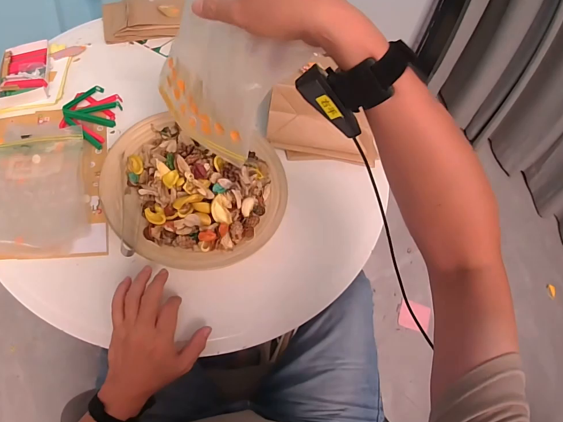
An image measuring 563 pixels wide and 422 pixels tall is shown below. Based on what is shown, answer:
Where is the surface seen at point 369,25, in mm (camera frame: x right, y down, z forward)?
(77, -137, 241)

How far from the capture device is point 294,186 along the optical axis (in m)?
0.651

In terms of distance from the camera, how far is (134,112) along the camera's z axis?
25.13 inches

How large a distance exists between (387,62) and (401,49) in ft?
0.062

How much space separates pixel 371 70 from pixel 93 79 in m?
0.655

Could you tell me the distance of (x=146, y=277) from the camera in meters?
0.439

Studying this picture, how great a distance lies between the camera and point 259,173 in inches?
22.37

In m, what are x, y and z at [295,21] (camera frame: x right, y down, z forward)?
(0.019, -0.142, 0.243)

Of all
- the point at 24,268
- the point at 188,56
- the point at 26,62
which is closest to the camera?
the point at 188,56

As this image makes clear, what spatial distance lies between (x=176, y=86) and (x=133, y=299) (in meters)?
0.278

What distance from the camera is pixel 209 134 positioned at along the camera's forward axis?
41.1 cm

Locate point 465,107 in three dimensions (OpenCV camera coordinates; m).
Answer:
(1.140, -0.555, 1.835)

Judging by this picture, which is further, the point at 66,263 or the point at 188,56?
the point at 66,263

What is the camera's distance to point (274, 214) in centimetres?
54.8

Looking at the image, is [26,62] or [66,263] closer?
[66,263]

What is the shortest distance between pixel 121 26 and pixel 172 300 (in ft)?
2.229

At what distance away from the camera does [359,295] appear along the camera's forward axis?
2.172 ft

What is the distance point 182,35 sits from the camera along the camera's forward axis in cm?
34.7

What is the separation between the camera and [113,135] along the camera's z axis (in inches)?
23.24

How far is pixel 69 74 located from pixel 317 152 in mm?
564

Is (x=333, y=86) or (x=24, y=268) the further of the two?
(x=24, y=268)

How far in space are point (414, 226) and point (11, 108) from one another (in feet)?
2.451

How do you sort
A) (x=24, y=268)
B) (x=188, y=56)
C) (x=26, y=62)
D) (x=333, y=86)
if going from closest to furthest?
(x=333, y=86)
(x=188, y=56)
(x=24, y=268)
(x=26, y=62)
